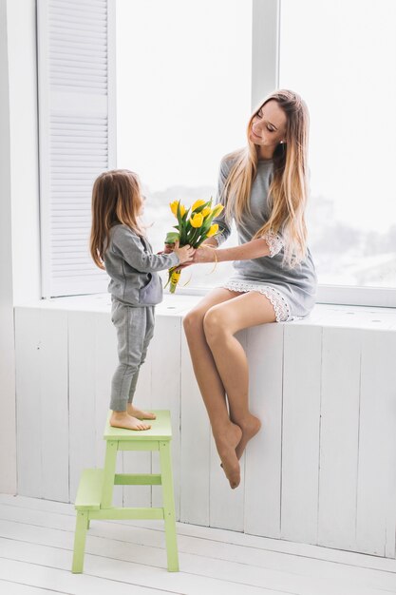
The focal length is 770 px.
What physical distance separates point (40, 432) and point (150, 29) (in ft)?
5.08

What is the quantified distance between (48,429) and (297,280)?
103 cm

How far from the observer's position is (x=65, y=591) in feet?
6.94

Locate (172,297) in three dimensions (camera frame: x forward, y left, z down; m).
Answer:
(2.93, 0.10, 0.00)

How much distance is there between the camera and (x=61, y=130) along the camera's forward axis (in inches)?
112

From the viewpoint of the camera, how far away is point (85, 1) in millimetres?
2865

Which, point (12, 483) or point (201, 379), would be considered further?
point (12, 483)

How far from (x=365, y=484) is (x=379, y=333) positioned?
0.46 m

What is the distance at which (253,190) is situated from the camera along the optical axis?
244cm

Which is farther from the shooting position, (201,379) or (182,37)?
(182,37)

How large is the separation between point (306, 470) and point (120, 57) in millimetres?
1696

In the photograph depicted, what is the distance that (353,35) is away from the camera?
8.55 ft

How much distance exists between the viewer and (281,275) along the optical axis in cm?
246

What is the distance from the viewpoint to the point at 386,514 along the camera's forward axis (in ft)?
7.57

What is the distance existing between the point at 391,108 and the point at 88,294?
130 cm

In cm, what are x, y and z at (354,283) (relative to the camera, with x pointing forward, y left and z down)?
(274, -56, -5)

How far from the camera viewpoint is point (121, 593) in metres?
2.10

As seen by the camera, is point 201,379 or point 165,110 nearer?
point 201,379

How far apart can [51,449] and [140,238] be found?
3.08ft

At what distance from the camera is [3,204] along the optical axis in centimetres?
269

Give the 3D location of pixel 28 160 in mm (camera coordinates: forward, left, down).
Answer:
(2766, 610, -492)
